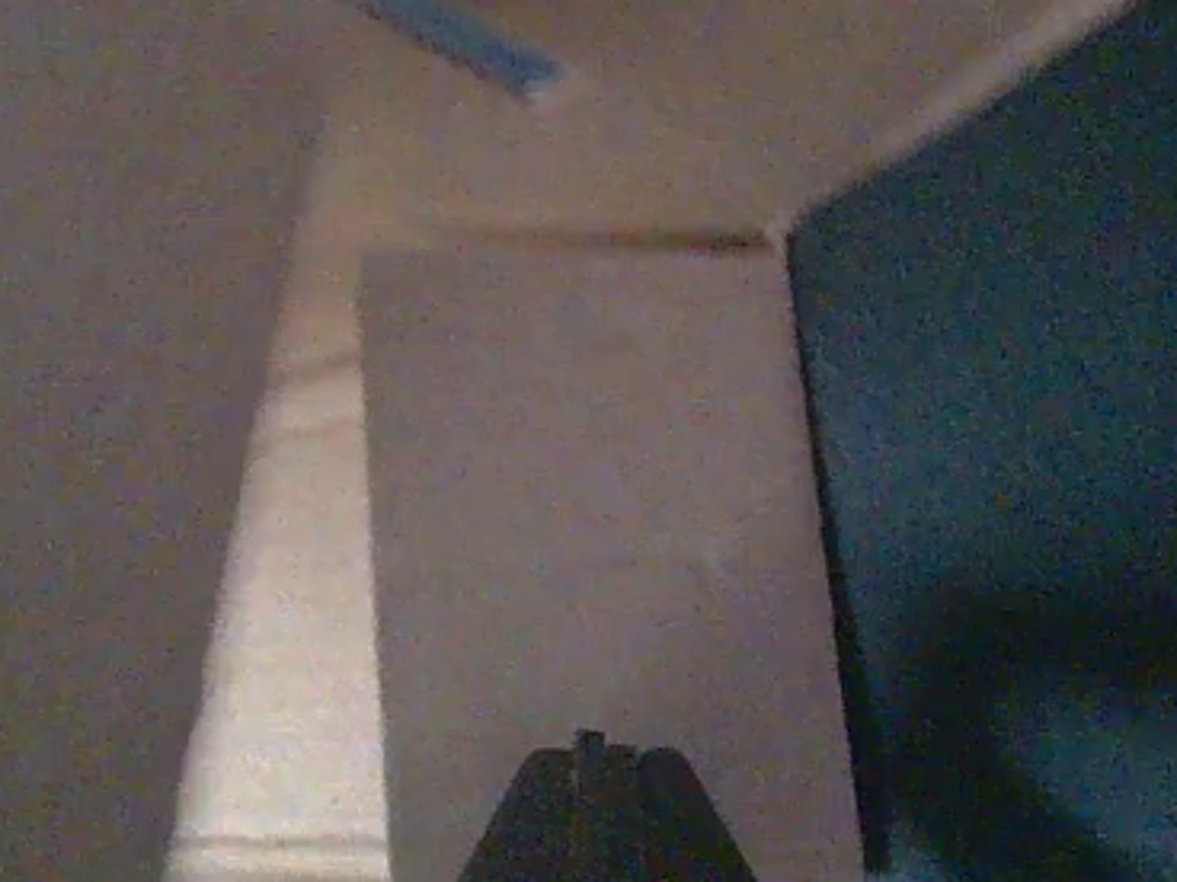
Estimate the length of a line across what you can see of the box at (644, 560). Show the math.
True size ~ 3.9 cm
Edge pixels: (374, 587), (817, 543)
Size in the image = sqrt((817 - 374)**2 + (587 - 543)**2) = 445 px
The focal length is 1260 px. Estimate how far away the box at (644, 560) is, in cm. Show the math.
Depth = focal length * true size / size in the image = 1260 * 3.9 / 445 = 11.0 cm
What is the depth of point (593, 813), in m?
0.082
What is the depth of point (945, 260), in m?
0.107
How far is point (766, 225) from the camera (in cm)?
11.8
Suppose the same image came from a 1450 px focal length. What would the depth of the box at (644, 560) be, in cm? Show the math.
Depth = focal length * true size / size in the image = 1450 * 3.9 / 445 = 12.7 cm
